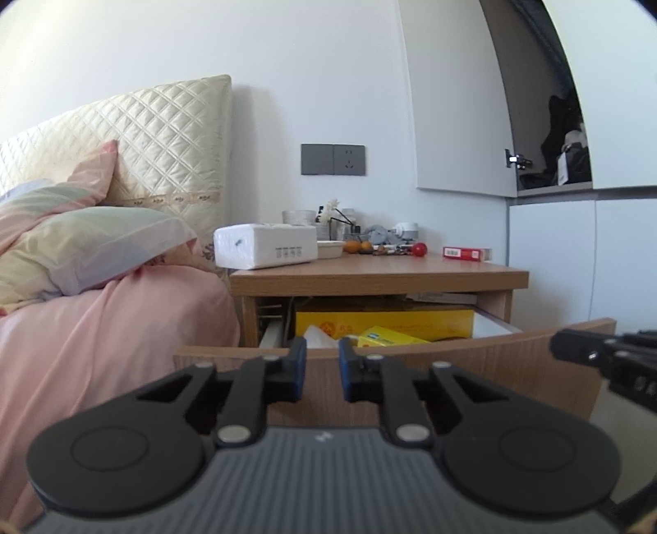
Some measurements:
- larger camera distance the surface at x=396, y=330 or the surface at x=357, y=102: the surface at x=357, y=102
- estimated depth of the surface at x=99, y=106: 58.3cm
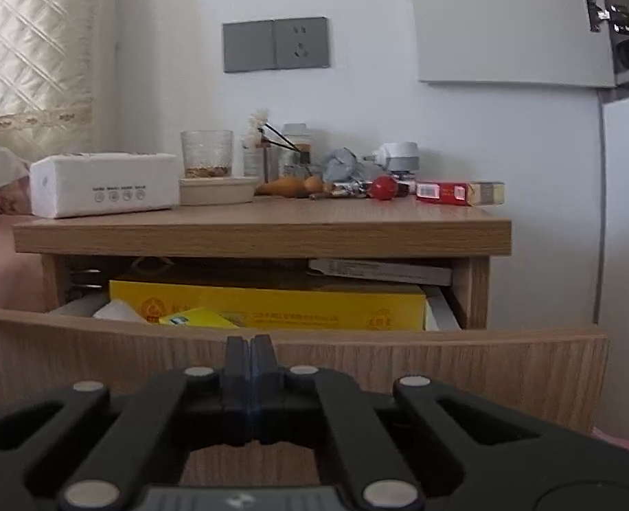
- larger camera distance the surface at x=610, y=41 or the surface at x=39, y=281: the surface at x=610, y=41
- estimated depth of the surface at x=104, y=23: 73.4cm
